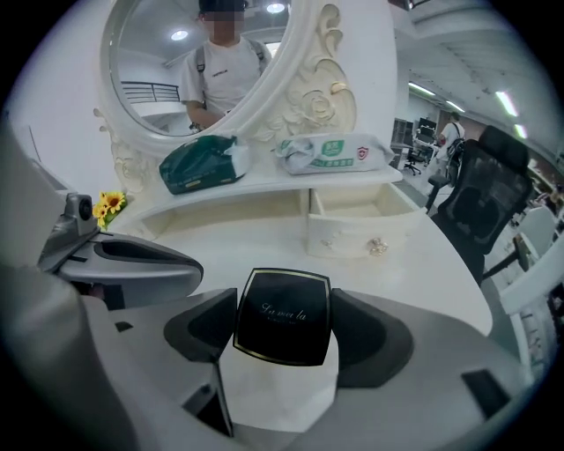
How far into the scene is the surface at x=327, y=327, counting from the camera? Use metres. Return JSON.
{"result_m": 0.075}

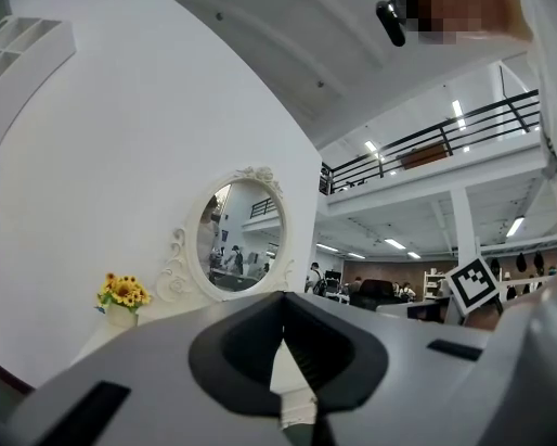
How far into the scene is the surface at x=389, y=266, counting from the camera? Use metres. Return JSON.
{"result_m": 5.417}

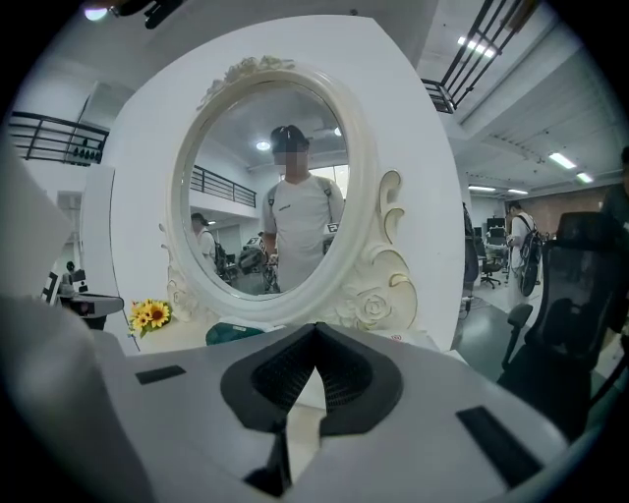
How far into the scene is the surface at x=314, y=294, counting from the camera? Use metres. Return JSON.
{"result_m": 0.252}

